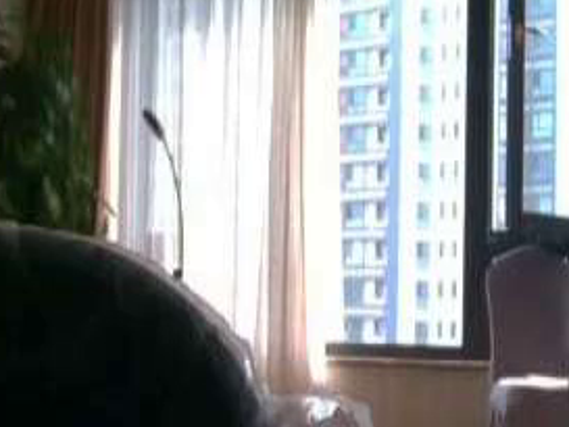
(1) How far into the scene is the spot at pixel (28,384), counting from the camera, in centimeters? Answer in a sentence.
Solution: In camera coordinates, the spot at pixel (28,384) has a depth of 20.4 cm.
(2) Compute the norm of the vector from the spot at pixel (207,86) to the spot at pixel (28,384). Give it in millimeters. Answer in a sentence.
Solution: Measured in 3D, the distance from the spot at pixel (207,86) to the spot at pixel (28,384) is 3594 mm.
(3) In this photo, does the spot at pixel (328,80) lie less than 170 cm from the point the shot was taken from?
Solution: No.
